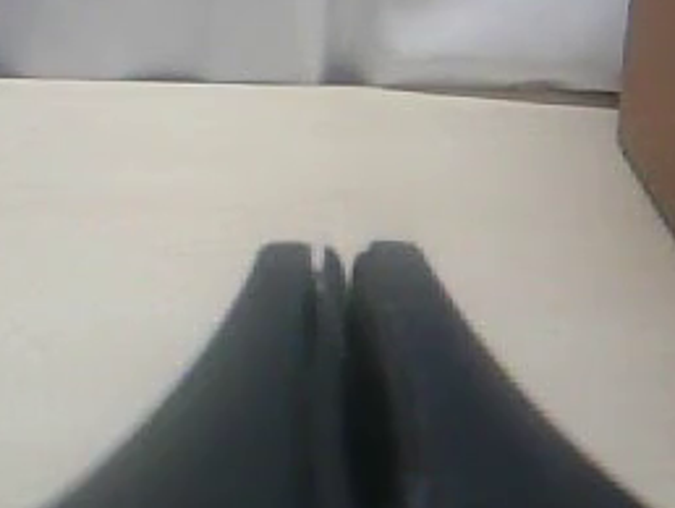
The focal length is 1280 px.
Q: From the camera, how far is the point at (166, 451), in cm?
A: about 8.2 centimetres
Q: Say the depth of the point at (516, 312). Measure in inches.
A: about 20.7 inches
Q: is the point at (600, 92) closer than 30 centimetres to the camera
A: nope
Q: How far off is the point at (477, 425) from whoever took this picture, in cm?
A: about 8.8 centimetres
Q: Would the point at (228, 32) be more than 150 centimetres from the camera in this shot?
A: nope
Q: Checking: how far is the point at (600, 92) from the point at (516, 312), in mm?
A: about 224 millimetres
